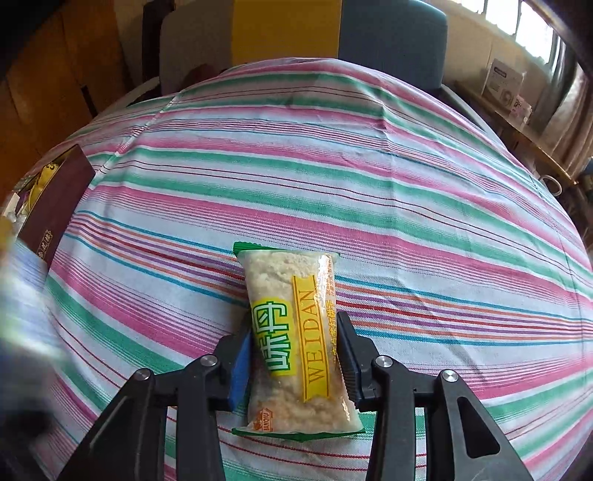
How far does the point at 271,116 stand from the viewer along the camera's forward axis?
24.4cm

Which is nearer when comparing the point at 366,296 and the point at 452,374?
the point at 452,374

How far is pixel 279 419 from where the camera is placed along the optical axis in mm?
84

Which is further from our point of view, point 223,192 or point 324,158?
point 324,158

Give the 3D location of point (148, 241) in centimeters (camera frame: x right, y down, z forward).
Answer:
(-11.3, -1.3, 14.9)

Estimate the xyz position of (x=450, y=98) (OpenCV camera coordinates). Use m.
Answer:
(0.498, -0.516, 0.465)

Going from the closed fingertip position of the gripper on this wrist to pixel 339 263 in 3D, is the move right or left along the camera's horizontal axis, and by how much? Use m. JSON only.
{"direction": "right", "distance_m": 0.027}

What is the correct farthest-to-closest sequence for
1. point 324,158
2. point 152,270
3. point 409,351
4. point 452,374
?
point 324,158, point 152,270, point 409,351, point 452,374

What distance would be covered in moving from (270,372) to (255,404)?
0.061ft

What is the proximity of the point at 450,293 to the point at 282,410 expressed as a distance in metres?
0.13

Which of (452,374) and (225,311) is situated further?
(225,311)

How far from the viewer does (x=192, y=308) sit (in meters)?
0.13

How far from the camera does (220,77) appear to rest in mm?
276

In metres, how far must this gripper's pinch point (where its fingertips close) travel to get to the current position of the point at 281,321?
0.03

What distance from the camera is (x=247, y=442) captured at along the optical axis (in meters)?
0.09

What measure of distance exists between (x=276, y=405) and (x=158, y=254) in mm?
127

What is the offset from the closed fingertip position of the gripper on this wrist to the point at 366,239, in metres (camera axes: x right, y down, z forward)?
(0.049, -0.050, 0.025)

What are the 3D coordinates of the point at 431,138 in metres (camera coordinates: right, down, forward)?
(0.184, -0.163, 0.236)

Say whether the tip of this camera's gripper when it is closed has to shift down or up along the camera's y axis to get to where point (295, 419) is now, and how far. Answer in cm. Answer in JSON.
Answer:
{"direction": "down", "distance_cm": 3.6}

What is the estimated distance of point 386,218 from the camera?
164 mm

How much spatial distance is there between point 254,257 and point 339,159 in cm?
13.9

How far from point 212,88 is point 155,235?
29.6 cm

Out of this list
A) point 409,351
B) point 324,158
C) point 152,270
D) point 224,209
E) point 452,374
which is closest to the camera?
point 452,374

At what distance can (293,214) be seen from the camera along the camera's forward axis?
16.5 centimetres

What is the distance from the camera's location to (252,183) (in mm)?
181

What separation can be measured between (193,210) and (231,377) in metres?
0.14

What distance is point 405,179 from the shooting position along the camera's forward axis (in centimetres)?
19.0
